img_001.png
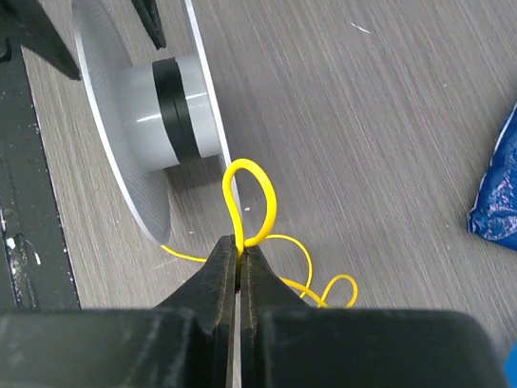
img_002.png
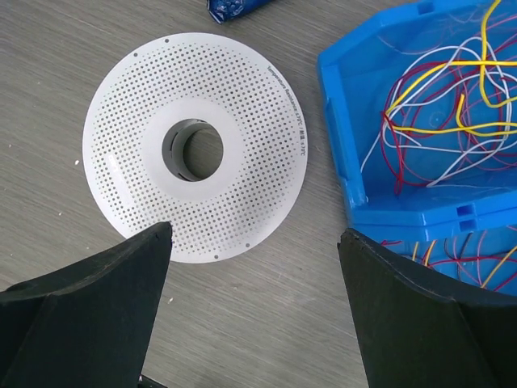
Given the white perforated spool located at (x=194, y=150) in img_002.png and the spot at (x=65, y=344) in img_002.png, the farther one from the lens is the white perforated spool located at (x=194, y=150) in img_002.png.
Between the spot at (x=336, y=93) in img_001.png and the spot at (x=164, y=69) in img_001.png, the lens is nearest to the spot at (x=164, y=69) in img_001.png.
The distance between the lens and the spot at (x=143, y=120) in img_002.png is 27.5 cm.
